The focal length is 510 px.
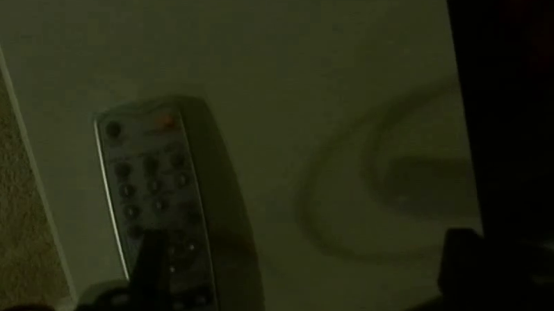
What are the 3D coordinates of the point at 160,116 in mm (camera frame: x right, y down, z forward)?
(-59, -19, 253)

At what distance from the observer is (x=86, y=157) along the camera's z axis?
0.251 m

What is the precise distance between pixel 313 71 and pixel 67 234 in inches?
6.36

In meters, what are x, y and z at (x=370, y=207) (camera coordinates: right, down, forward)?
(0.056, 0.032, 0.316)

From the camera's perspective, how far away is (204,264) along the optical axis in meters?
0.256

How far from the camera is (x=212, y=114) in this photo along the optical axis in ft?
0.905

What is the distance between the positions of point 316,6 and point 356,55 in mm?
37

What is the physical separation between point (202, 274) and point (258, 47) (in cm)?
12.7

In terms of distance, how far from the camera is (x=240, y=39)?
0.281 metres

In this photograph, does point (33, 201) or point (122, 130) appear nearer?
point (122, 130)

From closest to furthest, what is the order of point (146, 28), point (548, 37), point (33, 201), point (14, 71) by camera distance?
point (14, 71)
point (146, 28)
point (548, 37)
point (33, 201)

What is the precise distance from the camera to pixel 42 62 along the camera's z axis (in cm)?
24.3

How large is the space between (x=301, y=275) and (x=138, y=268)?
0.604 ft

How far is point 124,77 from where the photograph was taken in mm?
258

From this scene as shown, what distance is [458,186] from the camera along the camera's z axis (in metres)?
0.338

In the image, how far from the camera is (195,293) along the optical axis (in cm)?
25.5

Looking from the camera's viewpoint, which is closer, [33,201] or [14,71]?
[14,71]

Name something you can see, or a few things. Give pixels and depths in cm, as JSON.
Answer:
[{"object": "remote", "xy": [151, 194], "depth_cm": 24.8}]
